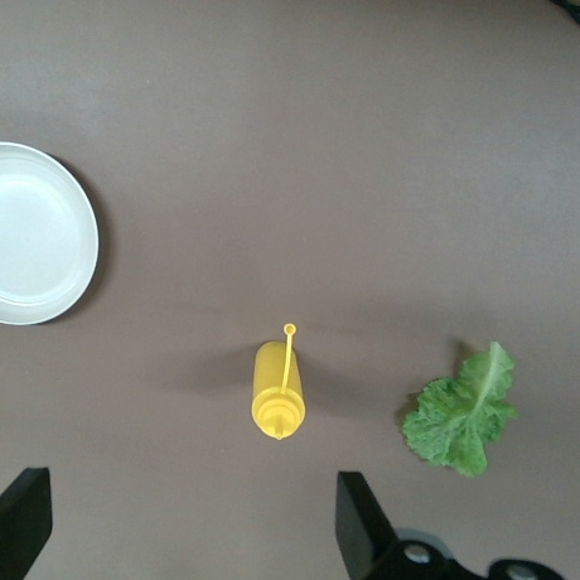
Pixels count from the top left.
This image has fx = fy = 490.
How far should the jaws open to grab the green lettuce leaf, in centimeters? Answer: About 10.2cm.
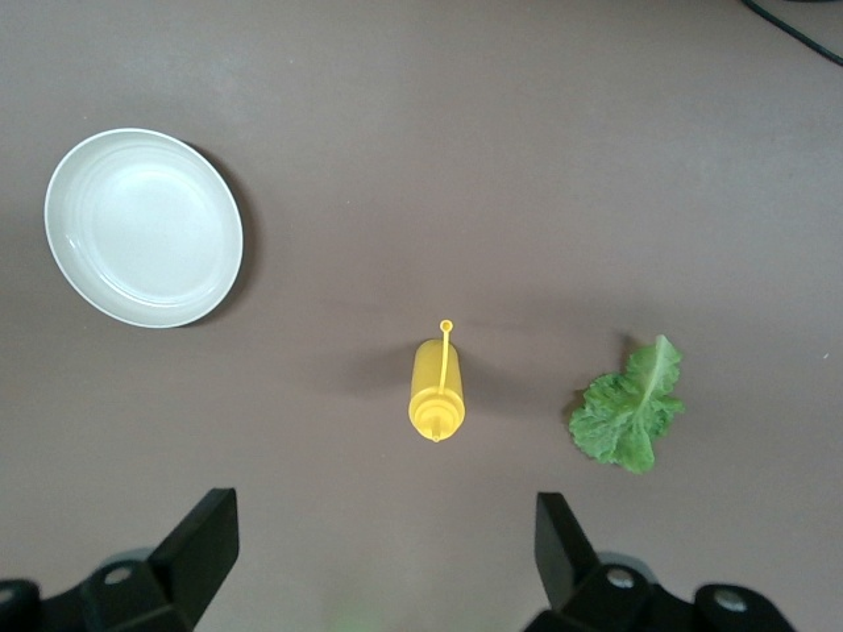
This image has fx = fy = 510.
How far should the jaws open to grab the leaf, in centimeters? Answer: About 10.0cm.
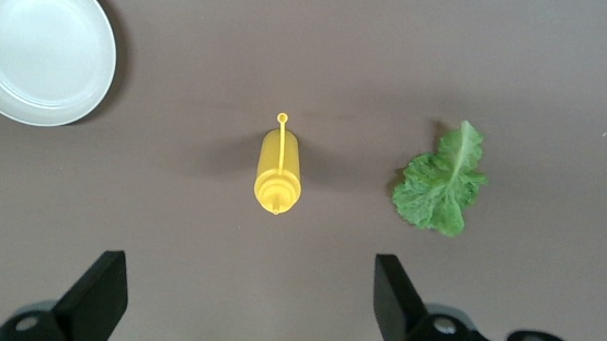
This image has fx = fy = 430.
How far should the jaws open to grab the lettuce, in centimeters? Answer: About 10.5cm.
